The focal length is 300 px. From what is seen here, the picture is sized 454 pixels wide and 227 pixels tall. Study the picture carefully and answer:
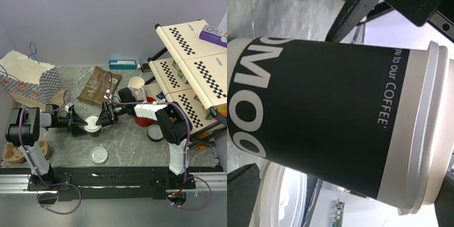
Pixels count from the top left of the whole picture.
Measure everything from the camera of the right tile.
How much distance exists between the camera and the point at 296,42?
0.157m

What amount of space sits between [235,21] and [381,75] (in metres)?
0.092

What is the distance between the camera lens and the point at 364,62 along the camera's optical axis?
13.4 centimetres

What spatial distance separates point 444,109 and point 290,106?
2.63 inches

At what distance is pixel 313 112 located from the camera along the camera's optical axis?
13.2 cm

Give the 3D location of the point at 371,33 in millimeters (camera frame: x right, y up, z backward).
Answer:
(91, 229, -876)

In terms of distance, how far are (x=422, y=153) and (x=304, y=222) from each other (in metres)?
0.352

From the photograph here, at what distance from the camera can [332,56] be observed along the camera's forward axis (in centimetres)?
14.1

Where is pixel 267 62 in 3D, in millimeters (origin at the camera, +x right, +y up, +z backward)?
(-35, 24, -147)

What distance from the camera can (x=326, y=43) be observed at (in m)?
0.153

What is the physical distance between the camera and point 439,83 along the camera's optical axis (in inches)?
4.78

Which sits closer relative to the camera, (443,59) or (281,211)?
(443,59)

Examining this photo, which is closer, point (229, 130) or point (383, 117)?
point (383, 117)

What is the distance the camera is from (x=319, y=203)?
0.556 meters

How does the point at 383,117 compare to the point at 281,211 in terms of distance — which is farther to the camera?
the point at 281,211

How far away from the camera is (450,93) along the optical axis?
0.126 m

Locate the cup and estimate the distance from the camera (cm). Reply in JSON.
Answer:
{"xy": [334, 128], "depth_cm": 12.8}

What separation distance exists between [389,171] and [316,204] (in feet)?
1.384
